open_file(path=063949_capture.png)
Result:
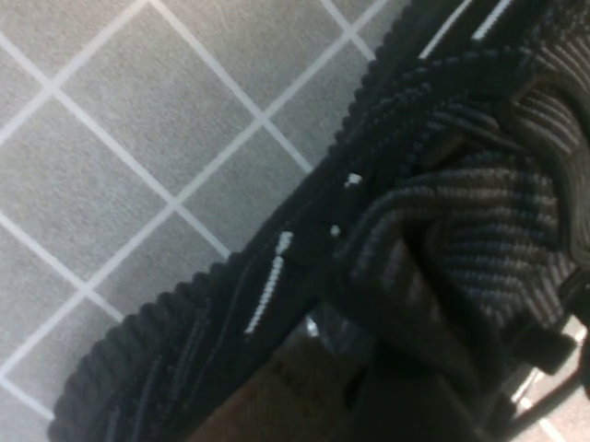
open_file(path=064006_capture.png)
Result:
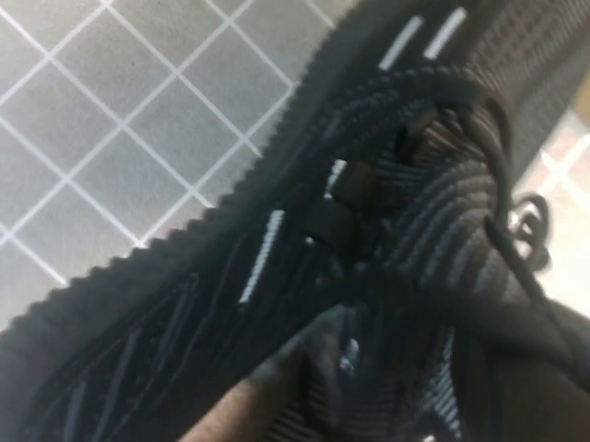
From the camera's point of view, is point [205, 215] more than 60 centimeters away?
no
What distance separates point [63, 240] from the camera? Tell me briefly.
Close to 27.8 centimeters.
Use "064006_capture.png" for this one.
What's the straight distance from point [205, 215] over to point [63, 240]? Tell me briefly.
My estimate is 7.1 centimeters.
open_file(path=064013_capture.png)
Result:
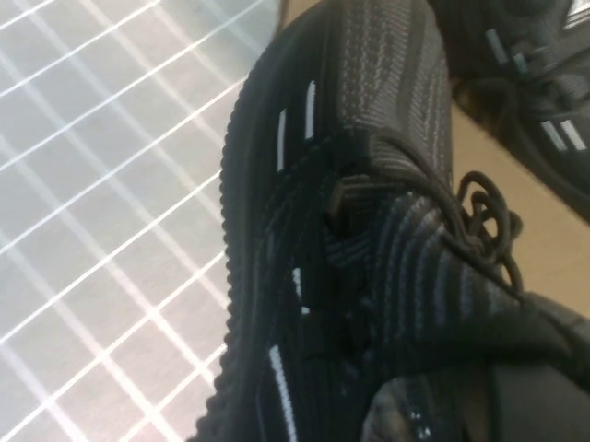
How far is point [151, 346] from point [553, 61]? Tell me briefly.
About 34.9 centimeters, straight-line.
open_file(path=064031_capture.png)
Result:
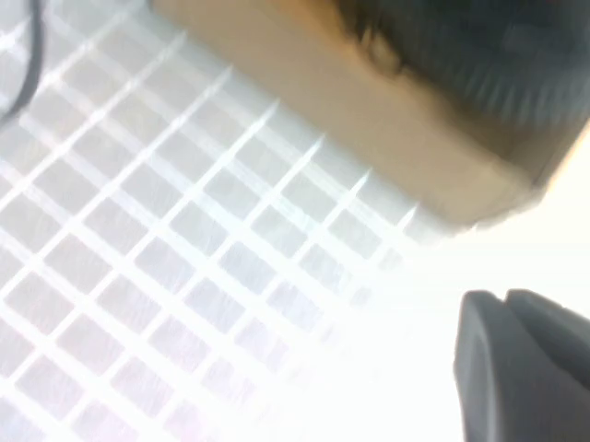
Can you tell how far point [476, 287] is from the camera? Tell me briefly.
Point [476, 287] sits about 45.0 centimeters away.
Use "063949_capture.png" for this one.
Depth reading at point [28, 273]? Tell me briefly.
Point [28, 273] sits about 16.8 centimeters away.
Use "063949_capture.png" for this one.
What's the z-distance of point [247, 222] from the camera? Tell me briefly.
It's 17.9 centimeters away.
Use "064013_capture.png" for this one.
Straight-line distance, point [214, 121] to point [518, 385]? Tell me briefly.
About 36.2 centimeters, straight-line.
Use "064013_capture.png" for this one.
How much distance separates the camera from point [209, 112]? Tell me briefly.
42.2 centimeters from the camera.
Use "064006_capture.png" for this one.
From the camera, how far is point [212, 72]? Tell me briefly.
Its depth is about 29.2 centimeters.
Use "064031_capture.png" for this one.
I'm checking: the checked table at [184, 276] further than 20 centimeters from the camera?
yes
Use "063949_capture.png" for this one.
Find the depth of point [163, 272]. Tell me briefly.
Roughly 17.7 centimeters.
